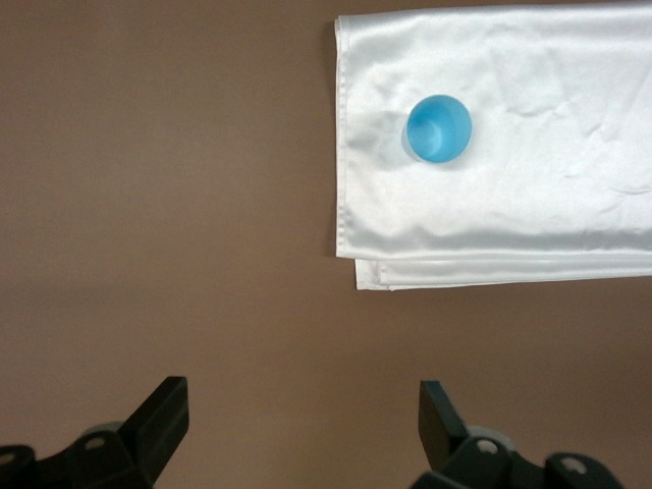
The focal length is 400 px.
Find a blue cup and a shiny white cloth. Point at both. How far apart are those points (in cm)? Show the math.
Blue cup: pixel (440, 119), depth ≈ 50.6 cm
Shiny white cloth: pixel (544, 199), depth ≈ 53.6 cm
Offset in the image plane ≈ 18.0 cm
Depth offset = 53.6 − 50.6 = 3.0 cm
Total distance = √(offset in the image plane² + depth offset²) = √(18.0² + 3.0²) = 18.2 cm
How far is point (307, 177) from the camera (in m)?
0.535
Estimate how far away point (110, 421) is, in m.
0.581
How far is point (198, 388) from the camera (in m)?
0.574
